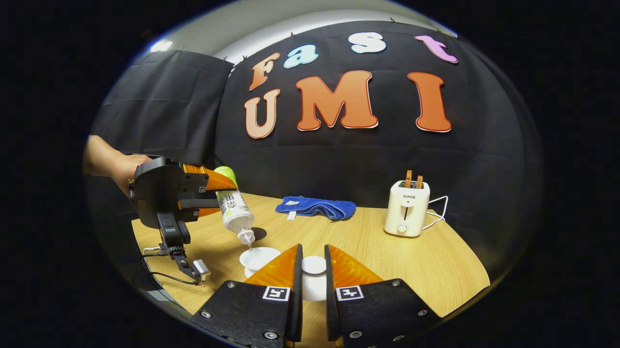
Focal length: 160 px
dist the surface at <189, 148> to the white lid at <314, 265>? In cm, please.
The segment joining the surface at <189, 148> and the white lid at <314, 265> has a length of 122.5 centimetres.
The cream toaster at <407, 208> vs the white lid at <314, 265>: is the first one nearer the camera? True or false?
False.
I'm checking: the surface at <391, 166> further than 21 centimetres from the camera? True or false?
True.
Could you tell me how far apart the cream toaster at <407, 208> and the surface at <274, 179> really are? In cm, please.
Going straight from the cream toaster at <407, 208> to the surface at <274, 179> covers 65.4 centimetres.
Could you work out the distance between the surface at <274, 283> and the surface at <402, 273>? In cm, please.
The distance from the surface at <274, 283> to the surface at <402, 273> is 28.0 centimetres.
